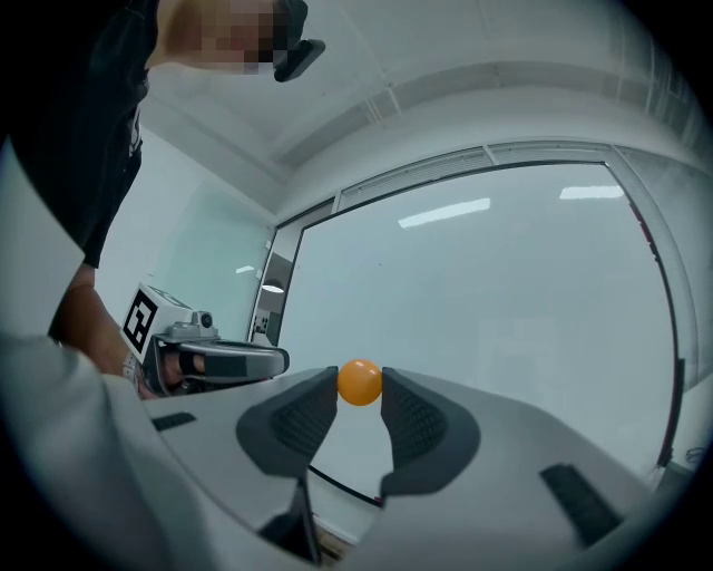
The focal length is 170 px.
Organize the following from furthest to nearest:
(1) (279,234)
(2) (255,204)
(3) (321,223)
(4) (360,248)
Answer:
(1) (279,234), (2) (255,204), (3) (321,223), (4) (360,248)

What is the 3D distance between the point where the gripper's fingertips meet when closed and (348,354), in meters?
0.341

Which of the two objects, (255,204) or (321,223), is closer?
(321,223)

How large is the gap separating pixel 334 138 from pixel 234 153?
124.9 centimetres

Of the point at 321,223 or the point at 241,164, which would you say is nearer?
the point at 321,223

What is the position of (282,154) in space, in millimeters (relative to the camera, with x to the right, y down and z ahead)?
(-1000, -1720, 1765)

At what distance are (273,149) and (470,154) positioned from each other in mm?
2210

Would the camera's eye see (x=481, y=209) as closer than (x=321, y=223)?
Yes

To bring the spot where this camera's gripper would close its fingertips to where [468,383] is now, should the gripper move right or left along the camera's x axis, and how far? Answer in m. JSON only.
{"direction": "right", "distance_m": 0.218}

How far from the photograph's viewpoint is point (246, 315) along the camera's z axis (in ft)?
4.764

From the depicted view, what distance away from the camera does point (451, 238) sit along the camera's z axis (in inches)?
14.50

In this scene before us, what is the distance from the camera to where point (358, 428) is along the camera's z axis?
0.345m

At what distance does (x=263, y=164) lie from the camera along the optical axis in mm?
1728

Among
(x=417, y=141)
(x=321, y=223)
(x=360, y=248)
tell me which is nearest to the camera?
(x=360, y=248)

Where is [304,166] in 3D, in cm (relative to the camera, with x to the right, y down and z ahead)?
(-74.2, -163.4, 197.3)

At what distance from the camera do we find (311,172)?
1.751m

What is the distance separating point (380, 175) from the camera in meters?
1.093

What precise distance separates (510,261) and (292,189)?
227.4 centimetres

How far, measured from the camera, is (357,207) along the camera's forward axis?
58.5 cm

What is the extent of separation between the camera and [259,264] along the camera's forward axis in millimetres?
1576

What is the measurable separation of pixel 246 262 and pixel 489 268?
5.932 ft

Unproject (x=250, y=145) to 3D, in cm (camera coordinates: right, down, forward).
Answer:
(-136.8, -176.5, 153.1)

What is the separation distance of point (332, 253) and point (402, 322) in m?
0.342

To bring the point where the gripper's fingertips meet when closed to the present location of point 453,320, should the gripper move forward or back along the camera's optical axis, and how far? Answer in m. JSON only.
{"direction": "forward", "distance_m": 0.209}

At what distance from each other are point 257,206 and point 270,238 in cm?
36.3

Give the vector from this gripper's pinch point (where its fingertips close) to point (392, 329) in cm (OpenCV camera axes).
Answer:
(8.6, 4.9, 27.5)

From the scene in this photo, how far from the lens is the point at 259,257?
157.2 centimetres
